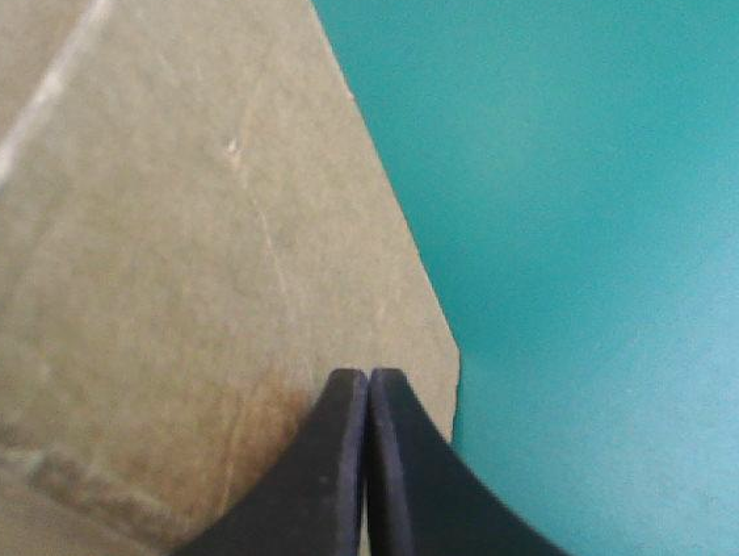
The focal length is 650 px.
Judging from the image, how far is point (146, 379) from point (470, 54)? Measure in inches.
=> ~9.5 inches
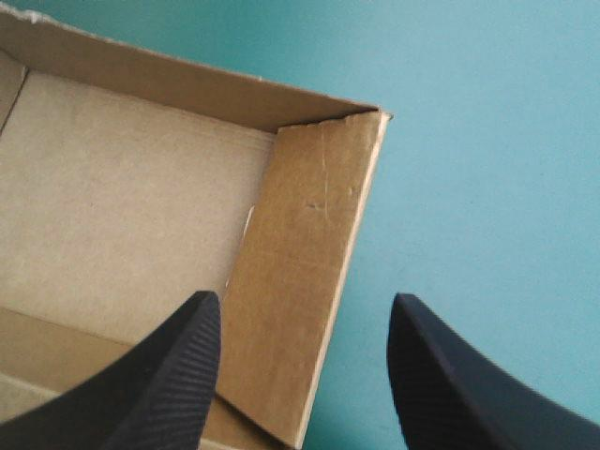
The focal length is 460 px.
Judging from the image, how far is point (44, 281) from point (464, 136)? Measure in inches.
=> ~12.5 inches
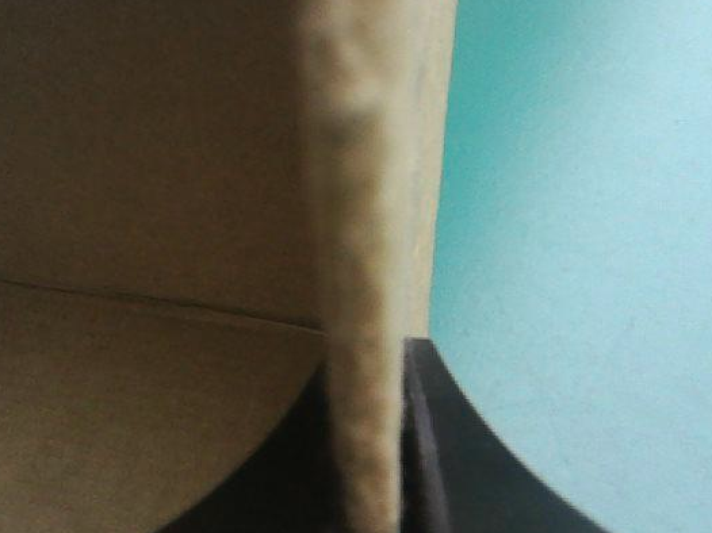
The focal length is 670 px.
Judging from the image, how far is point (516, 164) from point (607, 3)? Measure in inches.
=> ~3.8 inches
